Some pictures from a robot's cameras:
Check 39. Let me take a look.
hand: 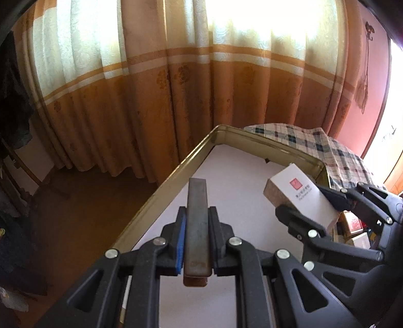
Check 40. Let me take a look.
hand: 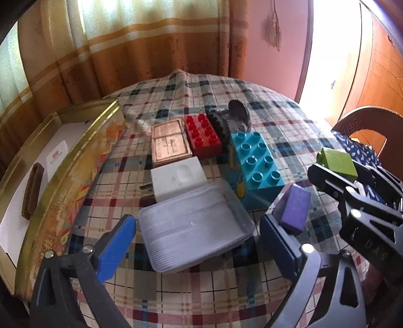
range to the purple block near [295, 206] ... 9.4 cm
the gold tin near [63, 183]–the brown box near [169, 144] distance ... 12.1 cm
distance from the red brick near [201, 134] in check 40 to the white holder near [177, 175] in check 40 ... 6.5 cm
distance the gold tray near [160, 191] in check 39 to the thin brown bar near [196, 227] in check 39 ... 7.6 cm
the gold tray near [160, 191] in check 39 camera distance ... 16.0 cm
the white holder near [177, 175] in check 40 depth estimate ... 13.6 cm
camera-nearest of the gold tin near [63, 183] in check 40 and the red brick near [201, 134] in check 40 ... the gold tin
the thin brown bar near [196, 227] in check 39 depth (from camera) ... 9.7 cm
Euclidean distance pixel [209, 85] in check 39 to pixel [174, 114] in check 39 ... 20.8 cm
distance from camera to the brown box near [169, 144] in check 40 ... 16.9 cm
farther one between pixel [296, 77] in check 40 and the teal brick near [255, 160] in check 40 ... pixel [296, 77] in check 40
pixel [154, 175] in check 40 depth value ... 13.8 cm
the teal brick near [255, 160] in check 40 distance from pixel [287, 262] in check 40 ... 7.9 cm
